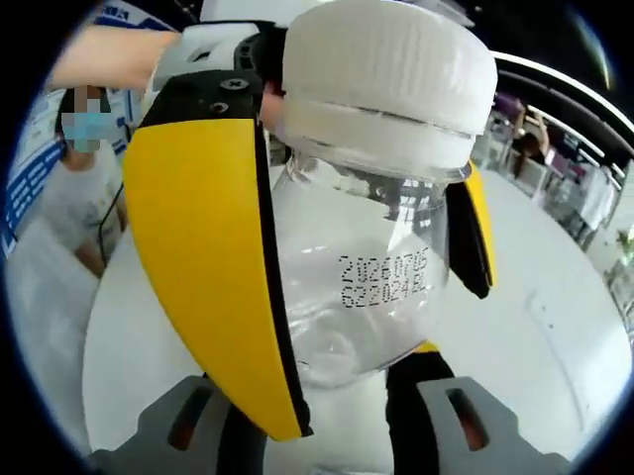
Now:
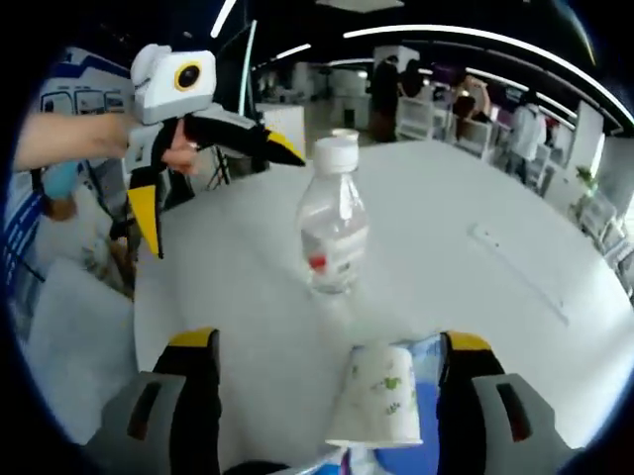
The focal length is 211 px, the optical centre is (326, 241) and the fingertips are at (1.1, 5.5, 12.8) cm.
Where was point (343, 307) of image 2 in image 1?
[332, 412]
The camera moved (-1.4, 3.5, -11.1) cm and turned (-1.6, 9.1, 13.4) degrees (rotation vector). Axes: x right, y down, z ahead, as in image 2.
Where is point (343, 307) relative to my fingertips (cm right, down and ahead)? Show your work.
Same point in image 1: (332, 412)
Lens distortion: too large to triangulate
Depth by eye ≈ 23.8 cm
Right of the camera ≈ 2.0 cm
Down from the camera ≈ 7.7 cm
From the fingertips = (right, down, depth) − fingertips = (2.0, 7.7, 23.8) − (1.1, 5.5, 12.8) = (0.9, 2.2, 11.0) cm
Would the fingertips close on that exact spot? no
